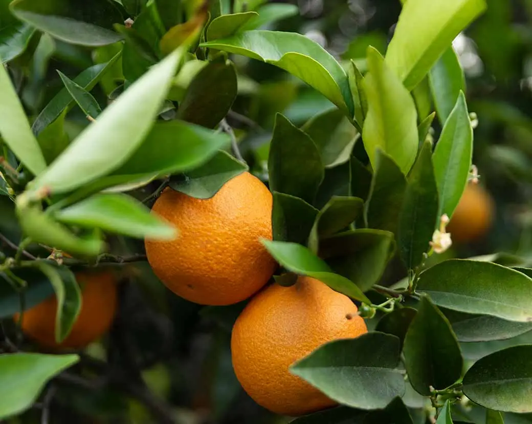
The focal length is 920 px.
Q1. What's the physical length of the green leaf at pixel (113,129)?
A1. about 8.4 cm

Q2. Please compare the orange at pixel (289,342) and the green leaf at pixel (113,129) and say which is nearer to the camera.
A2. the green leaf

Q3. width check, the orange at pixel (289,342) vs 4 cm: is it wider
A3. yes

